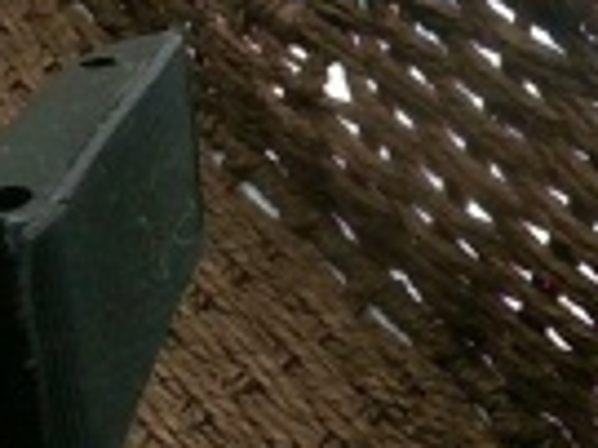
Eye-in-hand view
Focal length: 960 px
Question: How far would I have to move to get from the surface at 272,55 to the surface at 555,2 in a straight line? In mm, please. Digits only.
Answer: 93

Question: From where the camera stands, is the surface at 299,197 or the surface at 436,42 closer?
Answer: surface at 436,42

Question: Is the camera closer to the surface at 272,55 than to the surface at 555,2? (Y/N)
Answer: N

